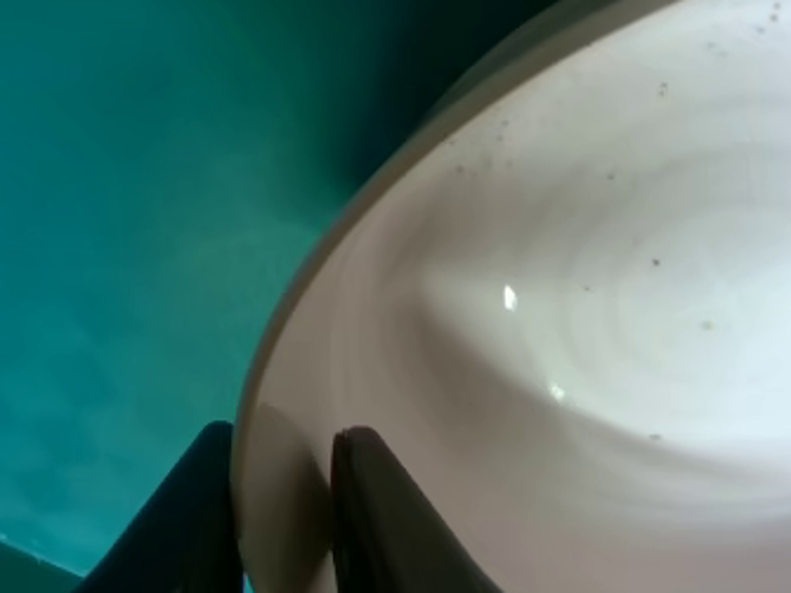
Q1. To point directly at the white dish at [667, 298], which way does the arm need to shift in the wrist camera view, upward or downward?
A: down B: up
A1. B

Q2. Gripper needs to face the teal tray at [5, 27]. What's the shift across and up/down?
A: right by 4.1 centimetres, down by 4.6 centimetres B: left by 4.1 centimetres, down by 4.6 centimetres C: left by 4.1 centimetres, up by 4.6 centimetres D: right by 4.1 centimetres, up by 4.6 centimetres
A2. C

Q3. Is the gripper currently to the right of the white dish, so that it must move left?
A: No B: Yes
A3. A

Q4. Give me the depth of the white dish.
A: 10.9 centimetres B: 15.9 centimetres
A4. A

